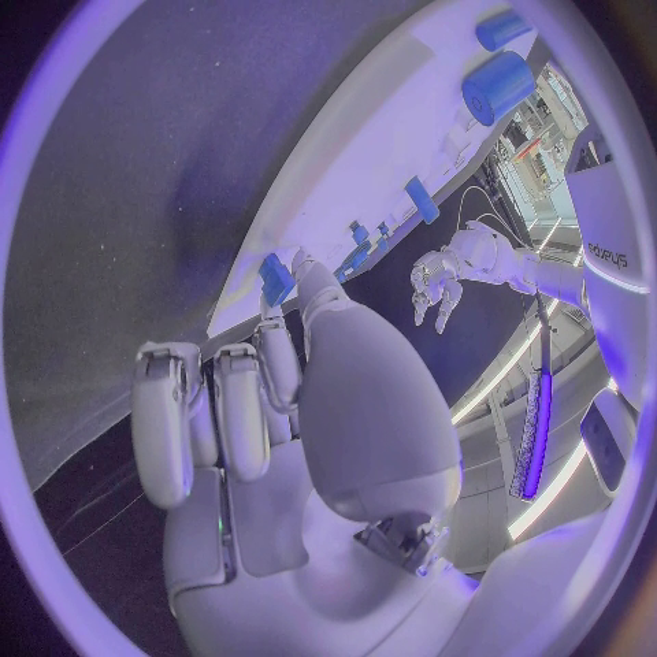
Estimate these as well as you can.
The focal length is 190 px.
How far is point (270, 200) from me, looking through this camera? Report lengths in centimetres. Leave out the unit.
8.4
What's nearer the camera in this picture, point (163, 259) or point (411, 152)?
point (163, 259)
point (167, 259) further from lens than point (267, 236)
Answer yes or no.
no
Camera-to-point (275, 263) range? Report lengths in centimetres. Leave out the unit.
12.2
